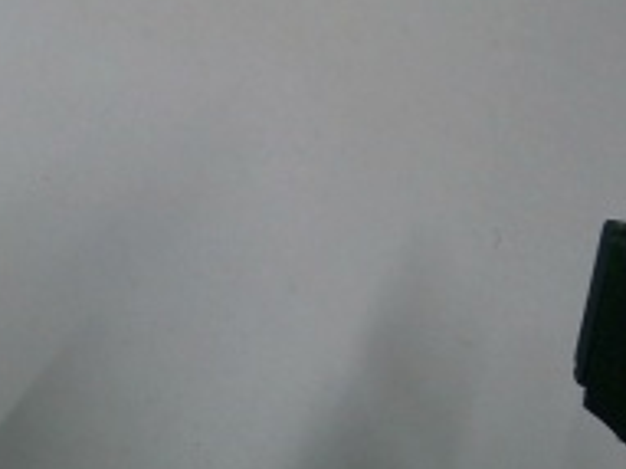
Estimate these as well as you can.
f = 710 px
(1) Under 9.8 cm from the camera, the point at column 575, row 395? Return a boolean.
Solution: False
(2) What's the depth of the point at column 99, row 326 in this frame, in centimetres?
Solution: 12.8
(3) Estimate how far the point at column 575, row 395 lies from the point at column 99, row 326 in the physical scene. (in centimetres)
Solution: 9.1
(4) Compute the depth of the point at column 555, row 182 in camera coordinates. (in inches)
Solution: 7.1
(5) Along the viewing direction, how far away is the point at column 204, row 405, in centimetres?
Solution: 12.6
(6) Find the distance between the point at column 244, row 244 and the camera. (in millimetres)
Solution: 147
